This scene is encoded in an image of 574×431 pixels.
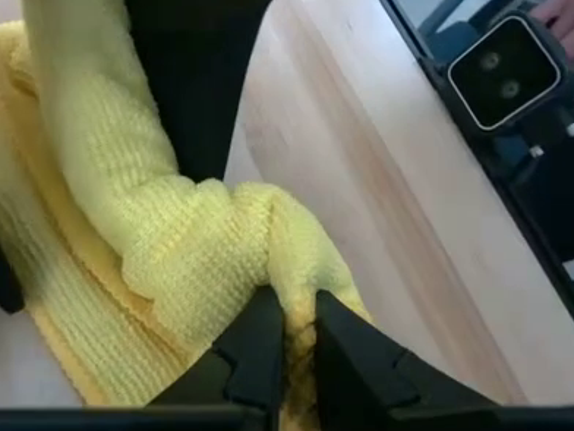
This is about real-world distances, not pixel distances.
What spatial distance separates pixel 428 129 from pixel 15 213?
0.650 ft

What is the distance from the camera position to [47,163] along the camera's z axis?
4.81 inches

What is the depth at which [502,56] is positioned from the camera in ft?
0.800

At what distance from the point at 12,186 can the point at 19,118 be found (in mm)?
21

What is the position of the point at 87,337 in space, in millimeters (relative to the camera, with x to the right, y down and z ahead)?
(-47, 29, 108)

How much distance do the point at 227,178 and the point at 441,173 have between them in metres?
0.119

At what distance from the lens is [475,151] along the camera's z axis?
25.9 centimetres

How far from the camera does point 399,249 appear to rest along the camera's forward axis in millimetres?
189

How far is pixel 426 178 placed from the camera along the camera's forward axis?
225mm

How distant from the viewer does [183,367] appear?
0.113 m

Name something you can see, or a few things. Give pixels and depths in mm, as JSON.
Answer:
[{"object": "yellow towel", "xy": [202, 252], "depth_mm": 101}]

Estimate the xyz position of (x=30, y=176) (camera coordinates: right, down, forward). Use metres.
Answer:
(-0.067, -0.010, 0.119)

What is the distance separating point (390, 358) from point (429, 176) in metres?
0.167

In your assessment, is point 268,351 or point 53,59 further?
point 53,59

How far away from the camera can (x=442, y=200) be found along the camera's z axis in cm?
22.3

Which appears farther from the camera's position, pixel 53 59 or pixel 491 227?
pixel 491 227

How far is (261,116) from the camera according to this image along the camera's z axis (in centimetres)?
18.5

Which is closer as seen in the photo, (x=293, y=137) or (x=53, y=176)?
(x=53, y=176)
